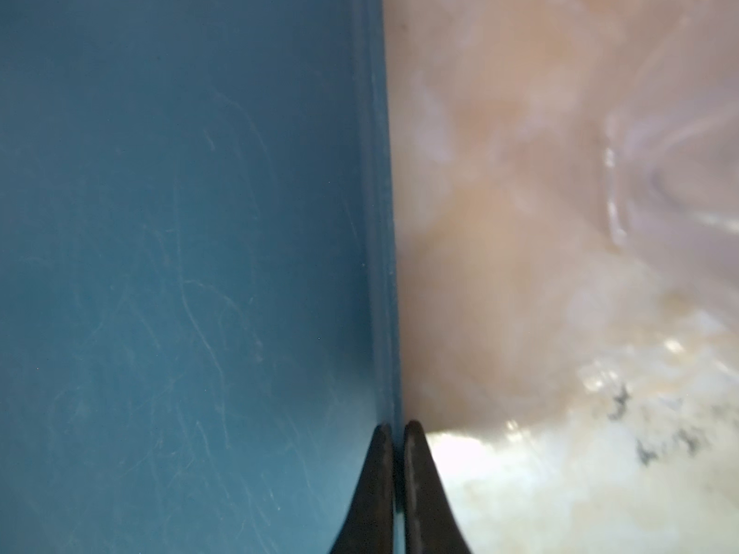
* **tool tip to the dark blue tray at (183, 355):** 7.6 centimeters
